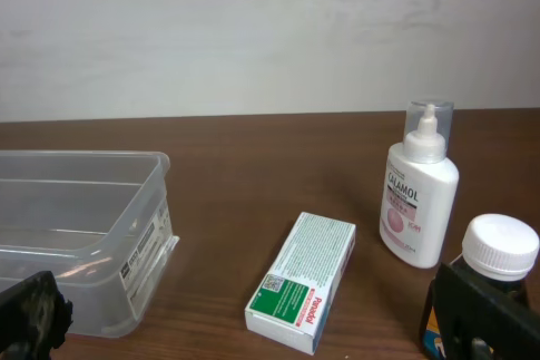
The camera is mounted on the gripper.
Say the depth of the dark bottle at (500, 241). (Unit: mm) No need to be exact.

roughly 178 mm

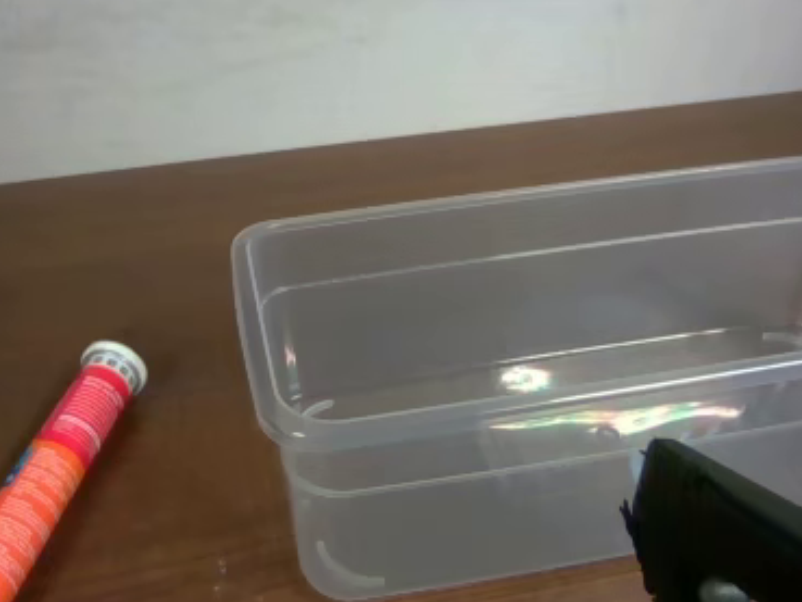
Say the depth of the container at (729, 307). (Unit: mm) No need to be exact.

roughly 374 mm

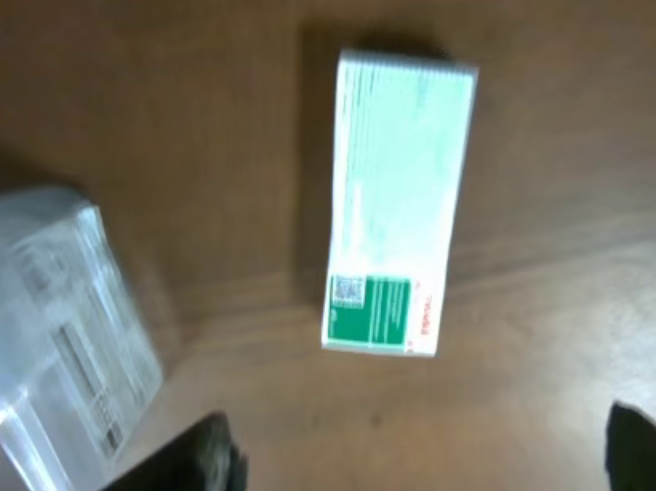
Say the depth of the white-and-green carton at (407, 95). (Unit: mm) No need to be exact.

roughly 197 mm

